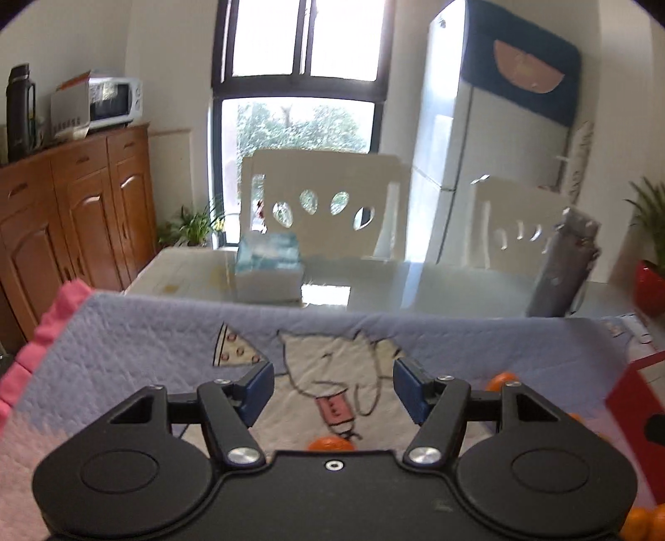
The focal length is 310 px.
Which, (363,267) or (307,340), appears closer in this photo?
(307,340)

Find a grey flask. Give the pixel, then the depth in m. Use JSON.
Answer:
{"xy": [561, 271], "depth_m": 0.378}

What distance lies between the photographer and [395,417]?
25.2cm

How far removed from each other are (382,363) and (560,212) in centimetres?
73.8

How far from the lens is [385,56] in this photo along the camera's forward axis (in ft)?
4.46

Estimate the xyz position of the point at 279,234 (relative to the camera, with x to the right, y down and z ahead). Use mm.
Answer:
(-88, -90, 492)

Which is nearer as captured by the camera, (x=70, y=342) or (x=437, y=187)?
(x=70, y=342)

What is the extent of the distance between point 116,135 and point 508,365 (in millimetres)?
1696

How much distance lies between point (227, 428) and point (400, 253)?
2.118 feet

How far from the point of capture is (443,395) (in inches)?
3.39

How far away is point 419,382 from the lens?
104mm

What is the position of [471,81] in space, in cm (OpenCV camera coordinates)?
(47.6, -72.4, 81.3)

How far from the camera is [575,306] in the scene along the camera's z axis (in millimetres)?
389

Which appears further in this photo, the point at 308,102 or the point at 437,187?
the point at 308,102

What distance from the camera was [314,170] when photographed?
615 millimetres

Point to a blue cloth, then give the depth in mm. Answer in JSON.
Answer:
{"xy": [146, 350], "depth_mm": 274}

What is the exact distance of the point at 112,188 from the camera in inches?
45.53

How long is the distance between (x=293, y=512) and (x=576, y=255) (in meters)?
0.49

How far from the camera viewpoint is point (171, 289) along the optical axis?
42.7 centimetres

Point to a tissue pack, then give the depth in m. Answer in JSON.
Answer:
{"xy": [268, 266], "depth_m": 0.405}
